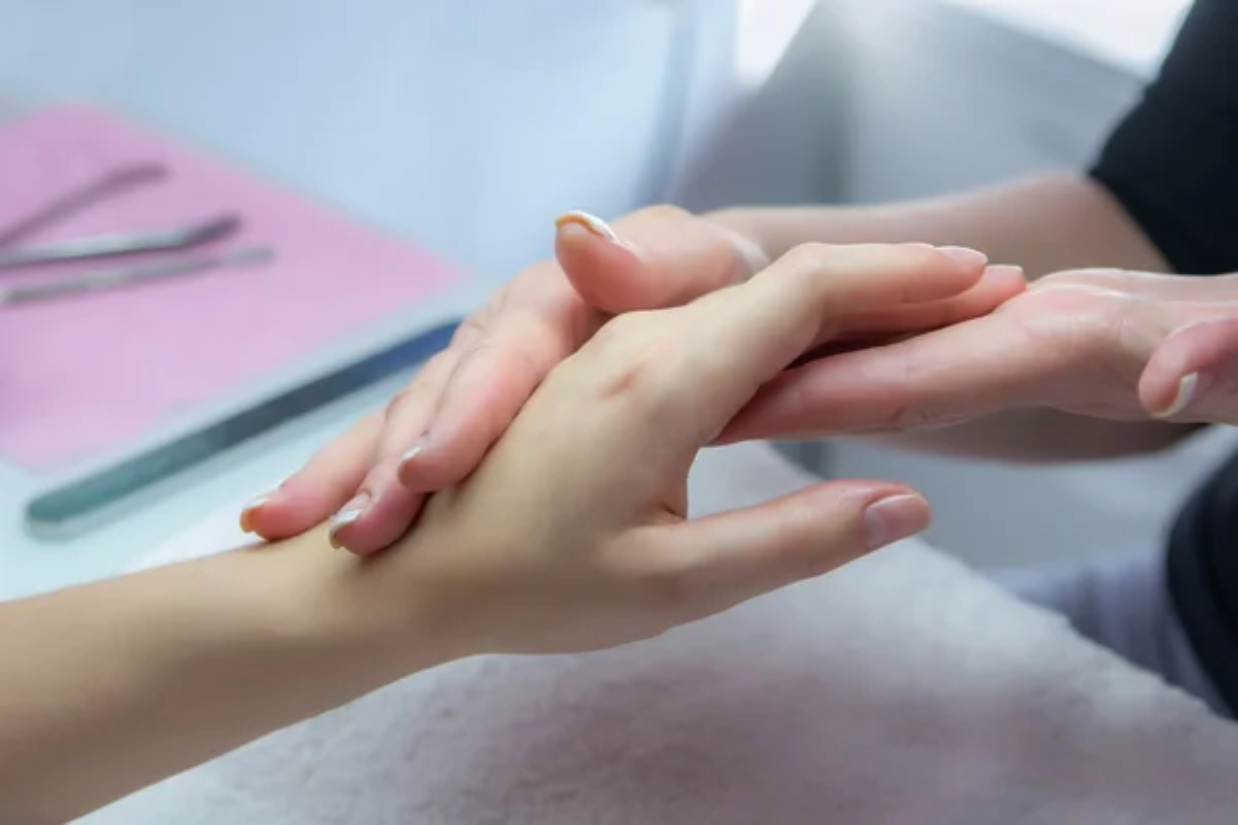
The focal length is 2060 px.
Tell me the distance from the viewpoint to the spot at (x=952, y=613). About 570 millimetres.
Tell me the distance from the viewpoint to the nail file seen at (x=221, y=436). About 616 millimetres.
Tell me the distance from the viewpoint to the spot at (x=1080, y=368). About 477 millimetres.
